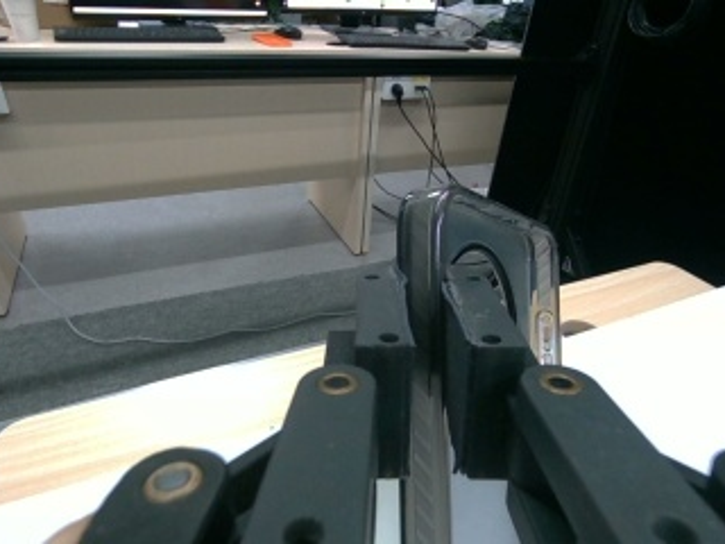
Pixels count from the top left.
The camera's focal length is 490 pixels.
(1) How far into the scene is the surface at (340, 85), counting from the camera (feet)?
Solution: 5.1 feet.
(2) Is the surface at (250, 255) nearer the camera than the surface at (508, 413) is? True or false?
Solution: False
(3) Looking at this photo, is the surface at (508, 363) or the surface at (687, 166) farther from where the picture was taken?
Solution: The surface at (687, 166) lies farther out.
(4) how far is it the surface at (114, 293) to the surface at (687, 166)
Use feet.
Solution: About 5.6 feet.
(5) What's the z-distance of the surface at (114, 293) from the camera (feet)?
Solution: It's roughly 5.4 feet from the lens.
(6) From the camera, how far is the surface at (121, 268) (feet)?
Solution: The surface at (121, 268) sits about 5.9 feet away.
